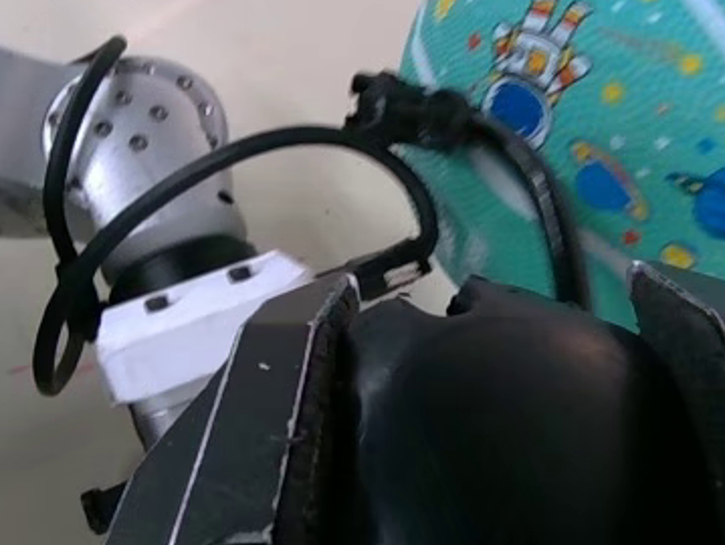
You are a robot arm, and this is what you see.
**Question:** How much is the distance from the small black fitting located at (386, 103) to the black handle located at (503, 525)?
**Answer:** Somewhere around 147 mm.

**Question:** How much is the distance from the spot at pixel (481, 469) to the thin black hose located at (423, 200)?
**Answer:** Somewhere around 139 mm.

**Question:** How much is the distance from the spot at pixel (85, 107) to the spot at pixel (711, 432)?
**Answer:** Somewhere around 220 mm.

